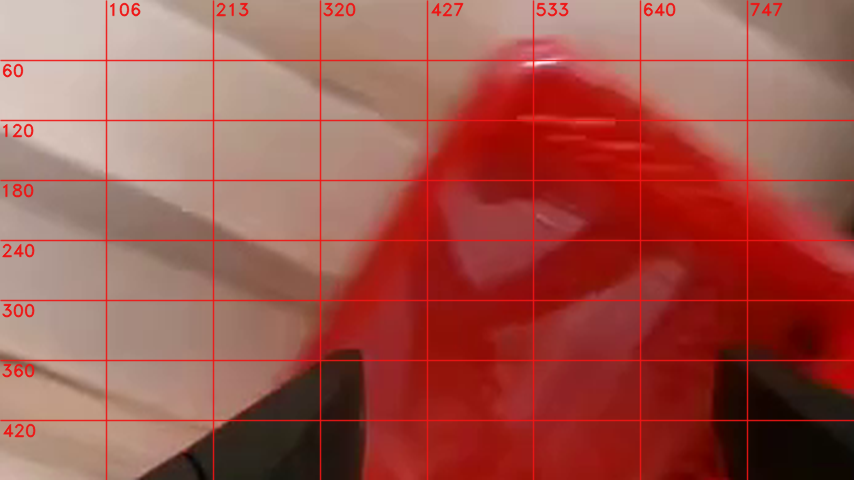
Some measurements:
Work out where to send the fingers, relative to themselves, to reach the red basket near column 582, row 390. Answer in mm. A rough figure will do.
14mm to the right, then 40mm down, then 65mm forward
